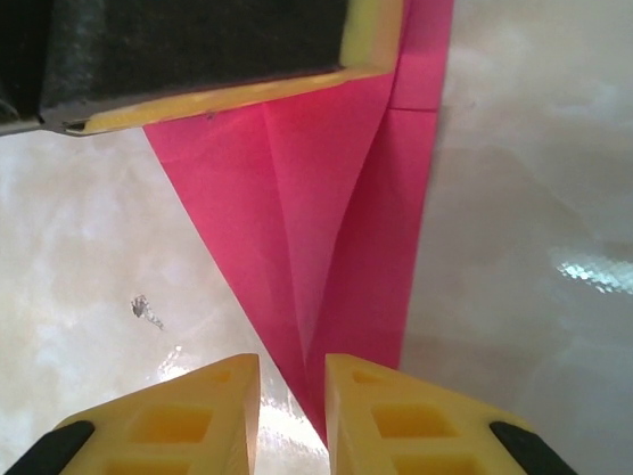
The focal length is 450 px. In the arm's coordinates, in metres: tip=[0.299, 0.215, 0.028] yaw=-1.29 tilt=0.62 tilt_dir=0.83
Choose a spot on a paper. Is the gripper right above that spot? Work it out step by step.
Paper: at (302, 189)
Spot straight below the gripper: (321, 352)
Offset right in the picture: about -0.005 m
Offset up in the picture: about 0.041 m
Picture right, in the arm's axes = (cos(yaw), sin(yaw)) = (cos(-1.29), sin(-1.29)) = (0.277, -0.961)
Picture up, in the arm's axes = (-sin(yaw), cos(yaw)) = (0.961, 0.277)
Move = offset right * picture right + offset up * picture up = -0.005 * (0.277, -0.961) + 0.041 * (0.961, 0.277) = (0.038, 0.016) m
Goal = tip + move = (0.299, 0.215) + (0.038, 0.016) = (0.337, 0.231) m
Distance to move = sqrt(0.038^2 + 0.016^2) = 0.041 m
Lined up (within 0.02 m)? 0.041 >= 0.02, so no
